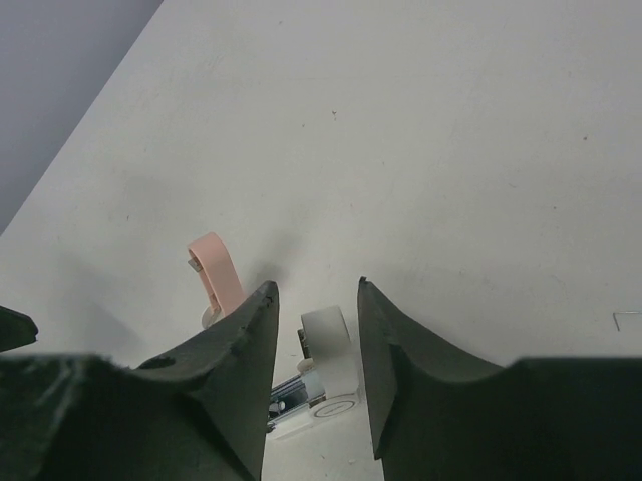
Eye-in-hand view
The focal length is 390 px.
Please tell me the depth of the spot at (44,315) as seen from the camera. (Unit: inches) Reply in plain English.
Seen from the camera, the spot at (44,315) lies at a depth of 15.5 inches.
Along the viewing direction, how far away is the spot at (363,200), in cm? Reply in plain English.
The estimated depth of the spot at (363,200) from the camera is 25.2 centimeters.
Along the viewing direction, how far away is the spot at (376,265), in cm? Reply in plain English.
The distance between the lens and the spot at (376,265) is 22.7 centimeters.
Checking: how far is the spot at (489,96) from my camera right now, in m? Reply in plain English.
The spot at (489,96) is at a depth of 0.239 meters.
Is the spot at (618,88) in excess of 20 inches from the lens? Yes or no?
No
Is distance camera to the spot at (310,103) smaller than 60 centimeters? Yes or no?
Yes
